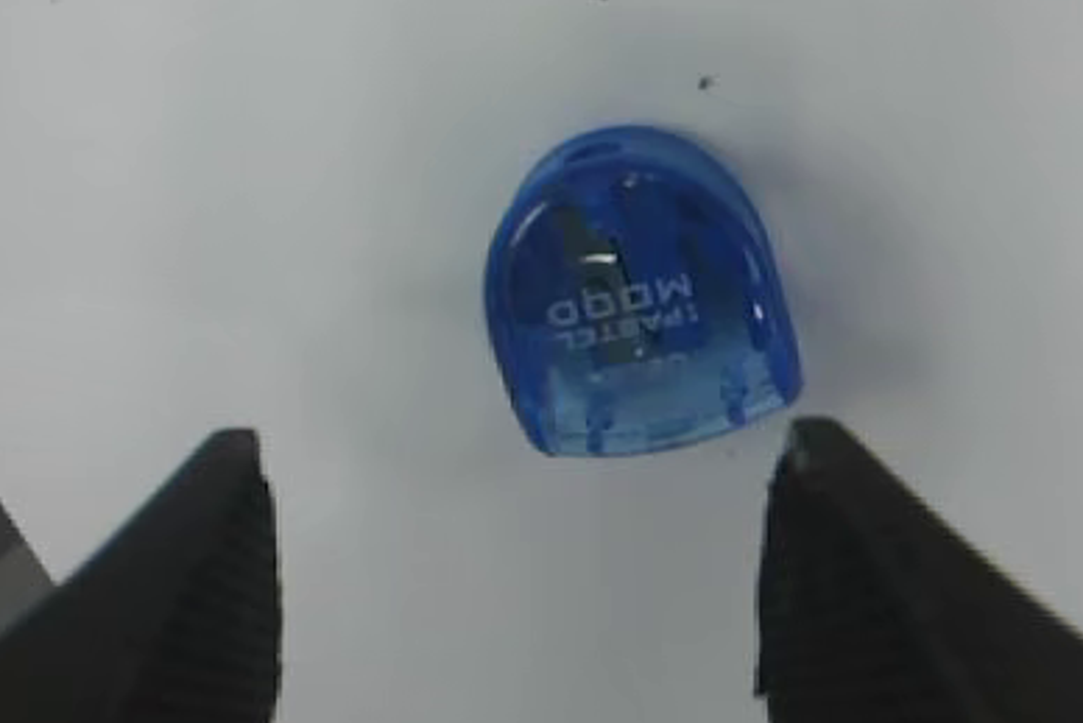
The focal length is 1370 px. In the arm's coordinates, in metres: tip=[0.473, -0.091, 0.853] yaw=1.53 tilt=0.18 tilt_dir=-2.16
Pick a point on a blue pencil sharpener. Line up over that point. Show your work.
Blue pencil sharpener: at (640, 328)
Going straight down, the gripper lands at: (566, 258)
Offset right in the image ≈ 0.008 m
Offset up in the image ≈ -0.008 m
Image right, in the arm's axes = (cos(yaw), sin(yaw)) = (cos(1.53), sin(1.53)) = (0.041, 0.999)
Image up, in the arm's axes = (-sin(yaw), cos(yaw)) = (-0.999, 0.041)
Move = offset right × image right + offset up × image up = 0.008 × (0.041, 0.999) + (-0.008) × (-0.999, 0.041) = (0.008, 0.008) m
Target = tip + move = (0.473, -0.091) + (0.008, 0.008) = (0.481, -0.083) m
Distance to move = √(0.008² + 0.008²) = 0.011 m
Lined up before the move (within 0.02 m)? 0.011 < 0.02, so yes
